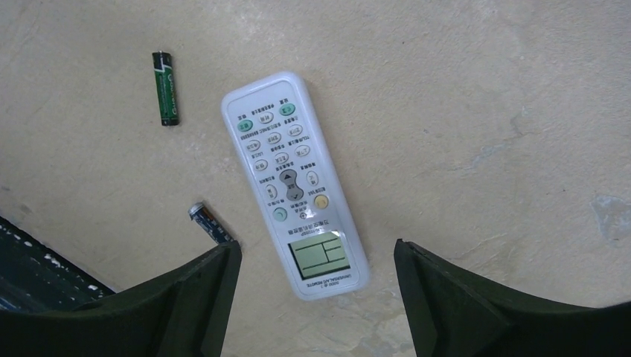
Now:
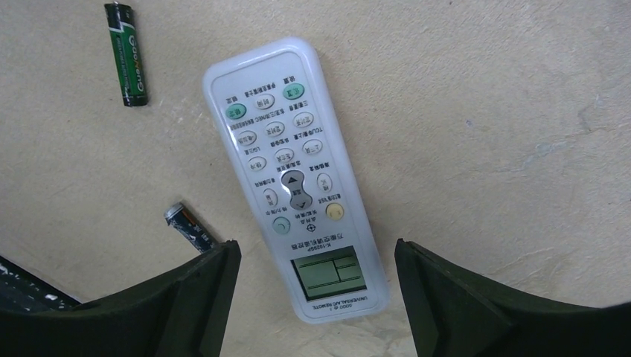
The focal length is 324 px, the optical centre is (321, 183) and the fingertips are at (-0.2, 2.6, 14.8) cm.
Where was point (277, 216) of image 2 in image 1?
[276, 206]
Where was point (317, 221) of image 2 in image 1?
[308, 210]
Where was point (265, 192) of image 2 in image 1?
[267, 187]
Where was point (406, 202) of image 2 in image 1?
[382, 197]
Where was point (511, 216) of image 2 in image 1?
[468, 206]
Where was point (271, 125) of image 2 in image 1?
[271, 135]
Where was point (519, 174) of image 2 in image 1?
[470, 171]
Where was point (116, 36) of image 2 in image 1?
[159, 74]
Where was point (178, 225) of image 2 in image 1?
[199, 220]
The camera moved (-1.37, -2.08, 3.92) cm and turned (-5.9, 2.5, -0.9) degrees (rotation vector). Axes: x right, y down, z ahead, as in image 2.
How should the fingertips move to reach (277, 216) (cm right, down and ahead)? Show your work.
In image 1: (276, 206)
Lens distortion: small
Corrected for the turn = (276, 206) rotated by (5.9, -2.5, 0.9) degrees = (261, 172)
Shift in y = 172 - 216 = -44 px
Pixels from centre = 172 - 183 = -11 px
Depth = (focal length * move down - pixels from centre * move ahead) / shift = (324 * (-2.08) - (-11) * 3.92) / (-44) = (-673.92 - (-43.12)) / (-44) = -630.8 / (-44) = 14.3 cm
Right of the camera = (x - centre x) * depth / focal length = (277 - 321) * 14.3 / 324 = -1.9 cm
Down from the camera = (y - centre y) * depth / focal length = (216 - 183) * 14.3 / 324 = 1.5 cm
From the fingertips = (right, down, depth) - fingertips = (-1.9, 1.5, 14.3) - (-0.2, 2.6, 14.8) = (-1.7, -1.1, -0.5) cm
Between the fingers? maybe
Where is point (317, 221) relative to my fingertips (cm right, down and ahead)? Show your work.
In image 1: (308, 210)
Lens distortion: small
Corrected for the turn = (308, 210) rotated by (5.9, -2.5, 0.9) degrees = (294, 176)
Shift in y = 176 - 221 = -45 px
Pixels from centre = 176 - 183 = -7 px
Depth = (focal length * move down - pixels from centre * move ahead) / shift = (324 * (-2.08) - (-7) * 3.92) / (-45) = (-673.92 - (-27.44)) / (-45) = -646.48 / (-45) = 14.4 cm
Right of the camera = (x - centre x) * depth / focal length = (317 - 321) * 14.4 / 324 = -0.2 cm
Down from the camera = (y - centre y) * depth / focal length = (221 - 183) * 14.4 / 324 = 1.7 cm
From the fingertips = (right, down, depth) - fingertips = (-0.2, 1.7, 14.4) - (-0.2, 2.6, 14.8) = (0.0, -0.9, -0.4) cm
Between the fingers? yes
